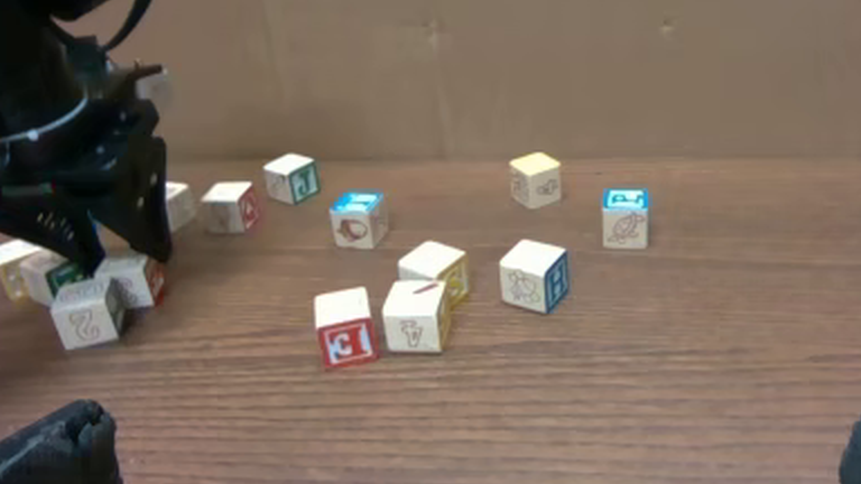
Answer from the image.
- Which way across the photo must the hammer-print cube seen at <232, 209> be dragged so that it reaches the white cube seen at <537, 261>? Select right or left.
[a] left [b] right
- [b] right
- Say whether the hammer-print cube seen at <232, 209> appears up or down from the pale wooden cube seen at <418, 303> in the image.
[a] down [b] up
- [b] up
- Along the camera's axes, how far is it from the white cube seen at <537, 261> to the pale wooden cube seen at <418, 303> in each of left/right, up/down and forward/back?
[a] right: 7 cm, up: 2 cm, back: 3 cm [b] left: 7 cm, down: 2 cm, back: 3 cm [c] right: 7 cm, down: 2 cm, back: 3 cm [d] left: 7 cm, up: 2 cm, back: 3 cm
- [b] left: 7 cm, down: 2 cm, back: 3 cm
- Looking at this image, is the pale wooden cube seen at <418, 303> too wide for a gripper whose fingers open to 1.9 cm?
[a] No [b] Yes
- [b] Yes
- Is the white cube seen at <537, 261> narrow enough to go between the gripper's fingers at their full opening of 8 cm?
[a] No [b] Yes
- [b] Yes
